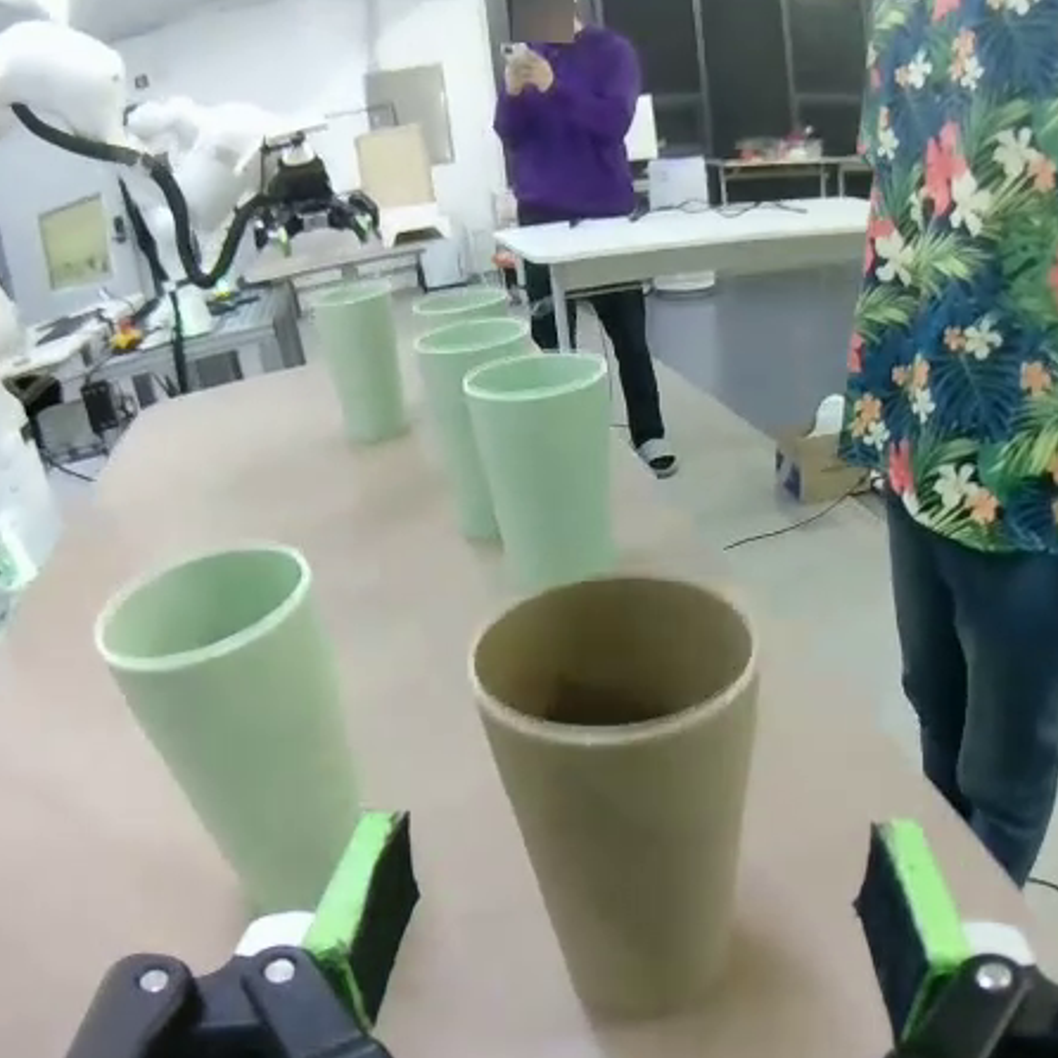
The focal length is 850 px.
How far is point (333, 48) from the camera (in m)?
5.049
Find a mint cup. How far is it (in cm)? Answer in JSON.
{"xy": [240, 698], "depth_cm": 28.0}
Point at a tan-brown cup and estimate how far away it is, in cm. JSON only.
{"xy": [615, 684], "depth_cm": 29.5}
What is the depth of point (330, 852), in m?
0.341
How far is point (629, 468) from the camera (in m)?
0.763
